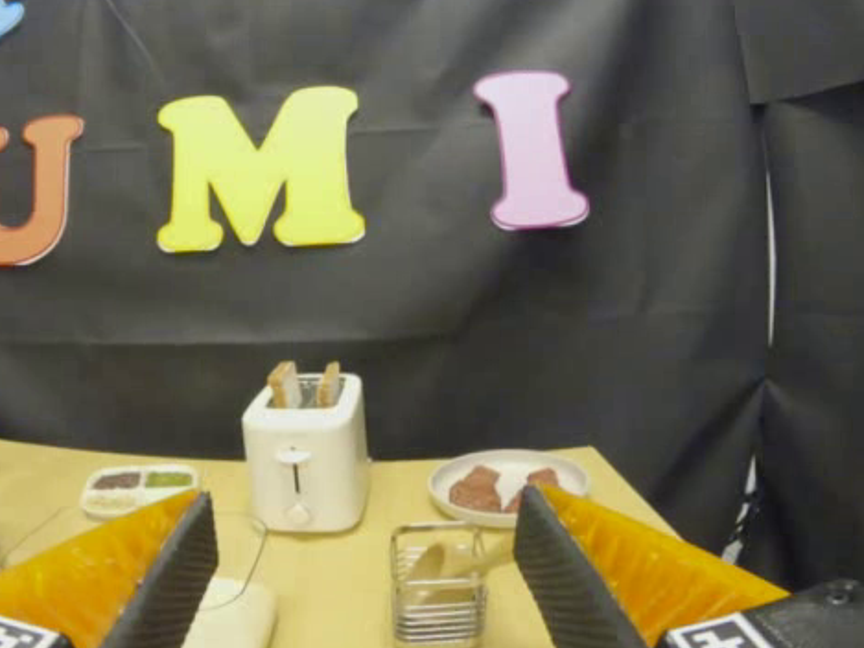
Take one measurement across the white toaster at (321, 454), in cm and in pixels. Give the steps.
Real size ≈ 13.6 cm
Edge pixels: (246, 463), (367, 449)
Size in pixels = sqrt((367 - 246)^2 + (463 - 449)^2) = 122 px
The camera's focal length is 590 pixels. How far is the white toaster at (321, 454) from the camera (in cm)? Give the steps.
Depth = focal length * real size / size in pixels = 590 * 13.6 / 122 = 65.8 cm
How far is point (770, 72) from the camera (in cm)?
84.8
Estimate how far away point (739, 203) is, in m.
0.905
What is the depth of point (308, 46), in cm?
100.0
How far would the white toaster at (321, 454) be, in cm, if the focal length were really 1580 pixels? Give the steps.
Depth = focal length * real size / size in pixels = 1580 * 13.6 / 122 = 176.1 cm
